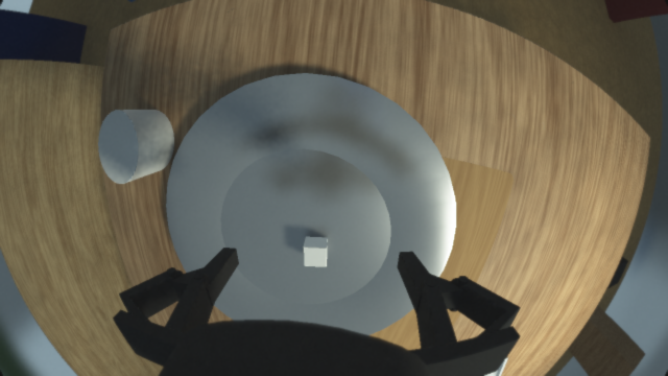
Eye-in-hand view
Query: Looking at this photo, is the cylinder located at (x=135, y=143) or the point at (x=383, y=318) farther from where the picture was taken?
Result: The point at (x=383, y=318).
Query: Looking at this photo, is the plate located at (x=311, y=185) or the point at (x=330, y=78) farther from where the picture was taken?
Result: The plate located at (x=311, y=185).
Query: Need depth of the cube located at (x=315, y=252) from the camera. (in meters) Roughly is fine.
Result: 0.17 m.
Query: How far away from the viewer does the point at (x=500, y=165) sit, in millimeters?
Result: 173 mm.
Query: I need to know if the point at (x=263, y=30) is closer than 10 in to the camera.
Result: Yep.
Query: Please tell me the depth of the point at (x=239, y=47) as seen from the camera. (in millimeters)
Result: 151 mm.
